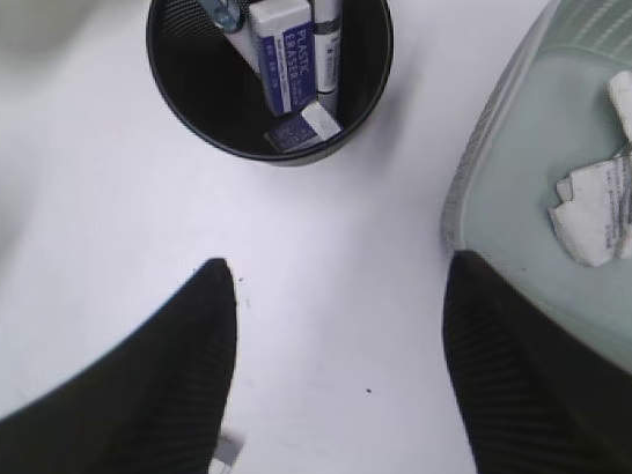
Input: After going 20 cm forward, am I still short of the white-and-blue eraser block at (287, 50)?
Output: No.
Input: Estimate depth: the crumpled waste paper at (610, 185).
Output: 27.7 cm.
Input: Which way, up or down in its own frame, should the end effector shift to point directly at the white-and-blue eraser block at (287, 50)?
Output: Up.
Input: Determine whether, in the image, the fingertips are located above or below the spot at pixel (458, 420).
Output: Above.
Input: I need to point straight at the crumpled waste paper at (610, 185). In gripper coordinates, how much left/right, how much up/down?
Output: Right 13.3 cm, then down 4.3 cm.
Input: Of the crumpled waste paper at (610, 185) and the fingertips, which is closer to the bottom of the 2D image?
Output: The fingertips.
